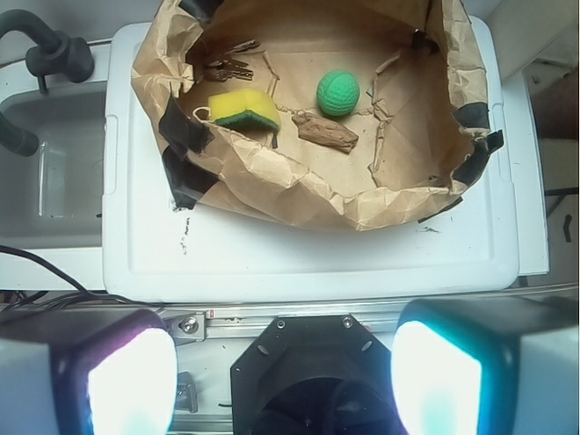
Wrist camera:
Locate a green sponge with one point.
(246, 108)
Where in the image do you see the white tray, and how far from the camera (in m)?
(299, 263), 0.290 m
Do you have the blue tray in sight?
No
